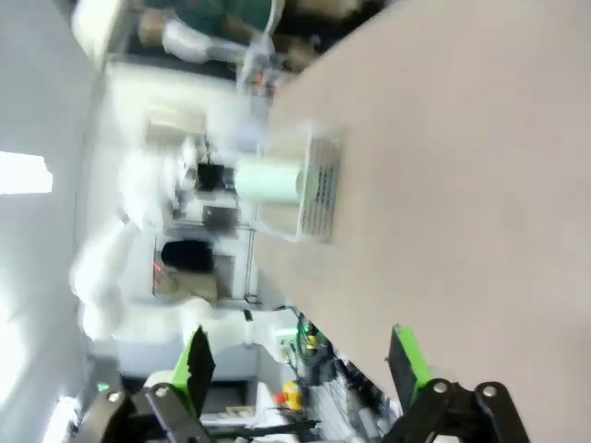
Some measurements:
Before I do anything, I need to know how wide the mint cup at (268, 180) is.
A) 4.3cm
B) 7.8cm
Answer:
B
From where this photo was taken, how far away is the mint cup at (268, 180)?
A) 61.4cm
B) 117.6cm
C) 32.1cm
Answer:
A
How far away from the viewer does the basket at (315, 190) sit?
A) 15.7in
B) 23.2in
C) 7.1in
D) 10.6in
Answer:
B
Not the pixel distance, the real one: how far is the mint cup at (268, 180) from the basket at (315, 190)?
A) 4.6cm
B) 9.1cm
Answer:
B
